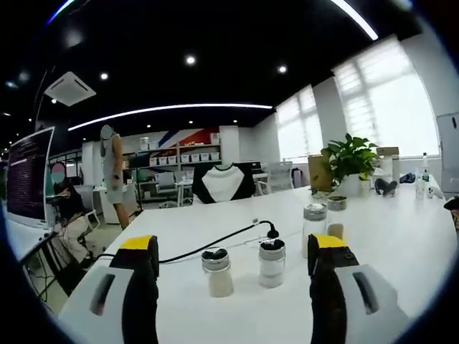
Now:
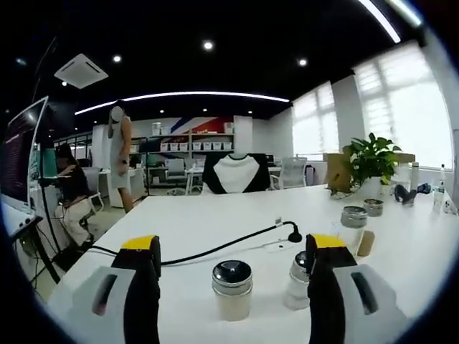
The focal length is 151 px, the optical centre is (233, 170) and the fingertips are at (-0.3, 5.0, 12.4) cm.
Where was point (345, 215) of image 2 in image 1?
[306, 211]
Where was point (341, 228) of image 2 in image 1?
[307, 223]
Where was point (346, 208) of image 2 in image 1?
[309, 206]
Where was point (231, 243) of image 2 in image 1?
[217, 241]
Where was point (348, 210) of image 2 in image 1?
[311, 207]
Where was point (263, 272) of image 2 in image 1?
[245, 263]
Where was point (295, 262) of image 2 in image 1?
[260, 247]
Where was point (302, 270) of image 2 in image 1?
[267, 252]
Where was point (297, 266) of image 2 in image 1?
[263, 250]
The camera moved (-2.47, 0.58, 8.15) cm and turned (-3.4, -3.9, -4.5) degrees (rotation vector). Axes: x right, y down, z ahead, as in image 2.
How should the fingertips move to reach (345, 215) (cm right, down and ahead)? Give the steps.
Same point in image 1: (306, 211)
Lens distortion: too large to triangulate
Estimated depth ≈ 19.7 cm
Right of the camera ≈ 19.0 cm
Down from the camera ≈ 7.6 cm
From the fingertips = (right, down, depth) - fingertips = (19.0, 7.6, 19.7) - (-0.3, 5.0, 12.4) = (19.3, 2.6, 7.3) cm
Between the fingers? no
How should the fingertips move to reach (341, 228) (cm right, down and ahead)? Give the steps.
Same point in image 1: (307, 223)
Lens distortion: too large to triangulate
Estimated depth ≈ 19.9 cm
Right of the camera ≈ 18.8 cm
Down from the camera ≈ 10.2 cm
From the fingertips = (right, down, depth) - fingertips = (18.8, 10.2, 19.9) - (-0.3, 5.0, 12.4) = (19.1, 5.2, 7.5) cm
Between the fingers? no
